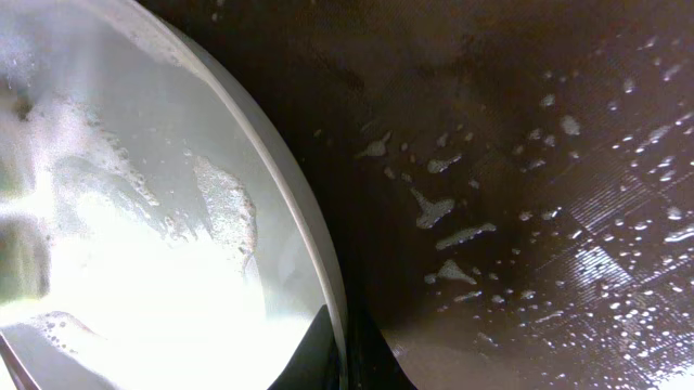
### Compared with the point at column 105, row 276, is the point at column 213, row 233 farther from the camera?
no

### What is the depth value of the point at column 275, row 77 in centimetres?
That's 8.6 cm.

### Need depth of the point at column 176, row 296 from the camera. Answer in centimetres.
About 12.8 cm.

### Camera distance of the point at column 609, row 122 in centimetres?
Depth: 6.1 cm.

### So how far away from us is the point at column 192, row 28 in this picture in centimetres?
Estimated at 9.3 cm.

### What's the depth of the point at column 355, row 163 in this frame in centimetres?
It's about 8.4 cm away.

